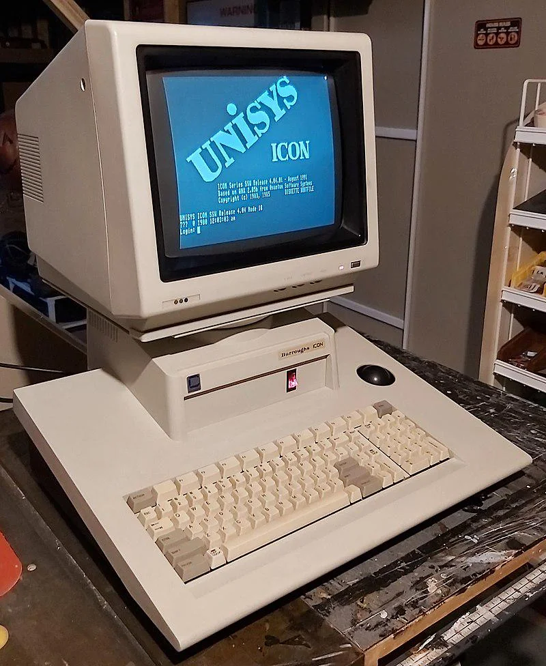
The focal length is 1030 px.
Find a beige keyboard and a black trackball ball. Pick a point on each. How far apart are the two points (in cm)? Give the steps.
Beige keyboard: pixel (282, 488), depth: about 108.3 cm
Black trackball ball: pixel (375, 374), depth: about 131.4 cm
Offset across the image: about 16.4 cm
Depth offset = 131.4 - 108.3 = 23.1 cm
Distance = sqrt(offset across the image^2 + depth offset^2) = sqrt(16.4^2 + 23.1^2) = 28.3 cm
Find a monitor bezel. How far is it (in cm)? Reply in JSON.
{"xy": [345, 153], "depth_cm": 121.5}
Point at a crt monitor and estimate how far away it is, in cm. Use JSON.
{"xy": [199, 168], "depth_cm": 108.4}
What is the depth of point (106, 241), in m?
1.070
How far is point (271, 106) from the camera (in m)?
1.131
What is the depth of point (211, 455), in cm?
112.6
